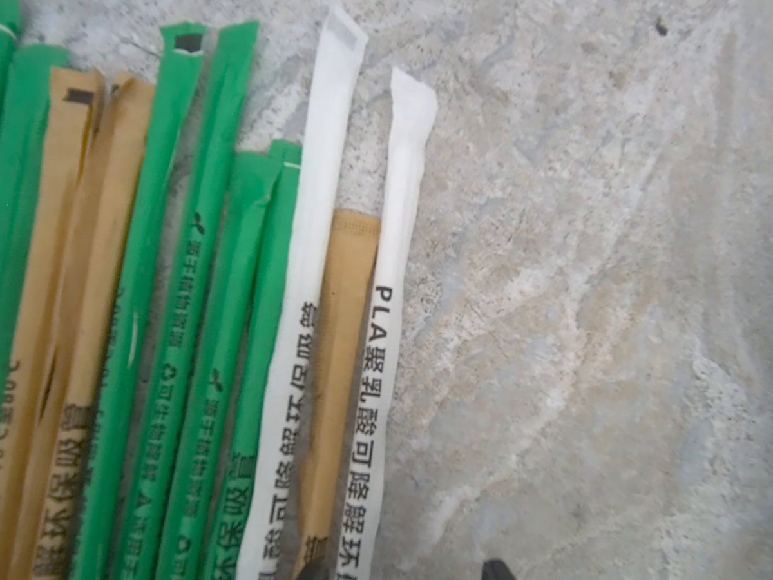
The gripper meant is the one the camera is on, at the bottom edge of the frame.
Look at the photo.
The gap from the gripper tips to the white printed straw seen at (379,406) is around 1.5 in.
